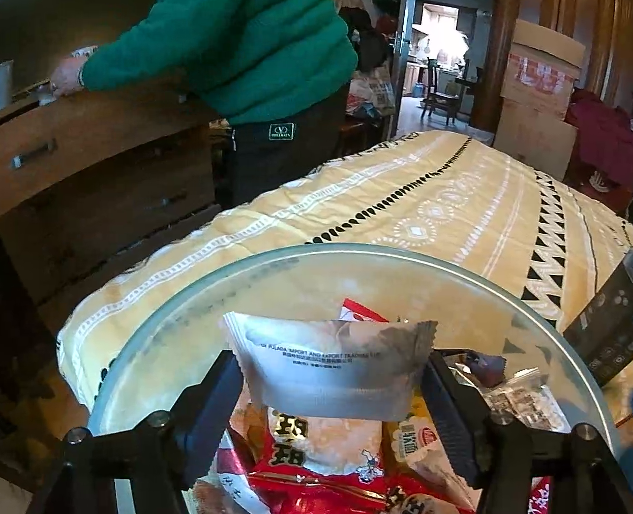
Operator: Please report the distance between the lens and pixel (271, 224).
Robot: 47.9 centimetres
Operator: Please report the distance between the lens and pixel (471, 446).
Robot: 5.9 centimetres
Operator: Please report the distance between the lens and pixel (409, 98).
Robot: 463.5 centimetres
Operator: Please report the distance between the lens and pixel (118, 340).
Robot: 28.9 centimetres
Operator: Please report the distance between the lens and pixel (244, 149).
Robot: 62.2 centimetres
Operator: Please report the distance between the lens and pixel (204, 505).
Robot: 12.8 centimetres
